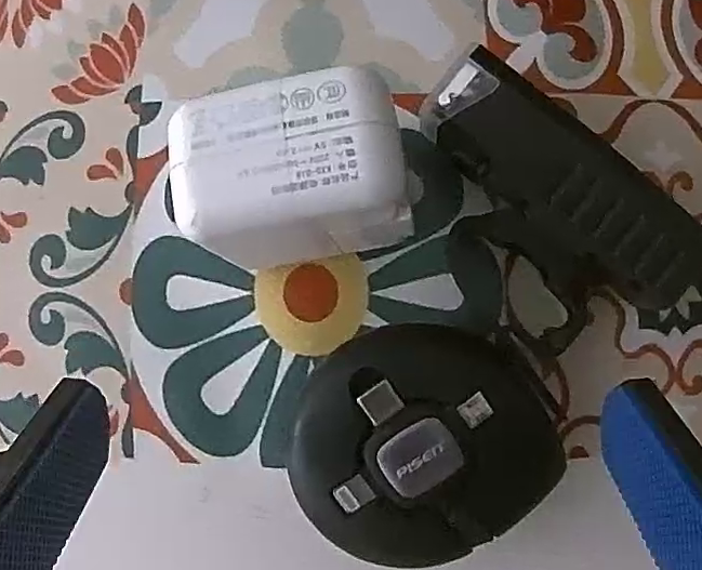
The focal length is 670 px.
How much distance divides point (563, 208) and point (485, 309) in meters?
0.034

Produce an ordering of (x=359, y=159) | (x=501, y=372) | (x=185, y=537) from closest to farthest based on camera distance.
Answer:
(x=359, y=159), (x=501, y=372), (x=185, y=537)

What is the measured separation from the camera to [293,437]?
0.445 feet

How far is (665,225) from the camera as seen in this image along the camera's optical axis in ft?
0.424

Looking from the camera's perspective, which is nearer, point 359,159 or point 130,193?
point 359,159

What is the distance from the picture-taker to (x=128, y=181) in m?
0.164

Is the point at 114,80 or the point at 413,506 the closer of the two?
the point at 413,506

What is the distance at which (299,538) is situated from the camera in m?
0.156

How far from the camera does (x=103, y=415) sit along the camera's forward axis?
110 mm

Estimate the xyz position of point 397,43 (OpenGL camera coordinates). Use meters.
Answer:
(0.012, 0.062, -0.163)

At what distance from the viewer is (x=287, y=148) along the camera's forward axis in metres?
0.115

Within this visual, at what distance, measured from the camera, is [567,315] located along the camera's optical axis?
0.145 meters

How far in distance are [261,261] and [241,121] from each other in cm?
3.8

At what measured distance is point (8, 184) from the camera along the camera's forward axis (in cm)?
16.5

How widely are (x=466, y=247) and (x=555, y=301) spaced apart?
0.085 feet

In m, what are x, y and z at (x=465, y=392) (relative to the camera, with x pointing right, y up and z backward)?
(0.023, -0.022, -0.133)

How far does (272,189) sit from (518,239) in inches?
2.17

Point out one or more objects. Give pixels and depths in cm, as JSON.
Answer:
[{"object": "black puck", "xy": [423, 460], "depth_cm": 12.9}]
